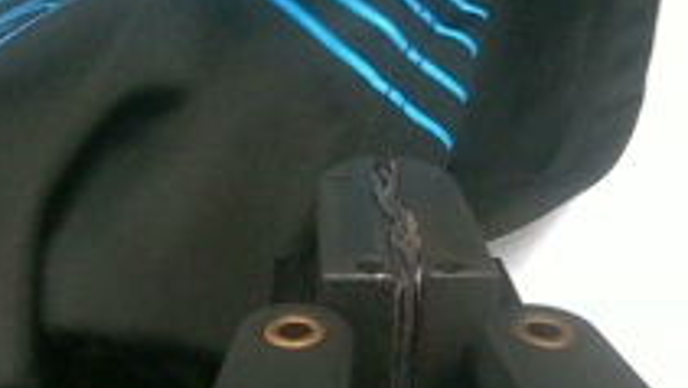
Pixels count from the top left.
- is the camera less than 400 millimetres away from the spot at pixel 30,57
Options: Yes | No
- Yes
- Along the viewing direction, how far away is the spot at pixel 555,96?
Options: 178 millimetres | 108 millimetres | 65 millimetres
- 178 millimetres
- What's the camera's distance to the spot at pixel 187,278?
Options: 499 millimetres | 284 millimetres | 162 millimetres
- 162 millimetres
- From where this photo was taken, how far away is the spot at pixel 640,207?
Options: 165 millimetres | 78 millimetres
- 165 millimetres
